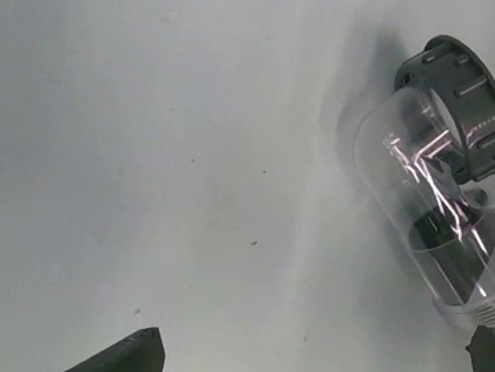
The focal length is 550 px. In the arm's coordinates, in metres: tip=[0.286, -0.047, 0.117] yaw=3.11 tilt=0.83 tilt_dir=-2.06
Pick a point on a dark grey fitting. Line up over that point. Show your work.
Dark grey fitting: pixel (441, 136)
Going straight down, the gripper lands at: (212, 274)
Gap right in the picture ≈ 0.090 m
Gap up in the picture ≈ 0.060 m
Picture right, in the arm's axes = (cos(yaw), sin(yaw)) = (cos(3.11), sin(3.11)) = (-1.000, 0.032)
Picture up, in the arm's axes = (-sin(yaw), cos(yaw)) = (-0.032, -1.000)
Move = gap right · picture right + gap up · picture up = 0.090 · (-1.000, 0.032) + 0.060 · (-0.032, -1.000) = (-0.092, -0.057) m
Target = tip + move = (0.286, -0.047) + (-0.092, -0.057) = (0.194, -0.104) m
Distance to move = √((-0.092)² + (-0.057)²) = 0.108 m
Lined up already (within 0.02 m)? 0.108 ≥ 0.02, so no
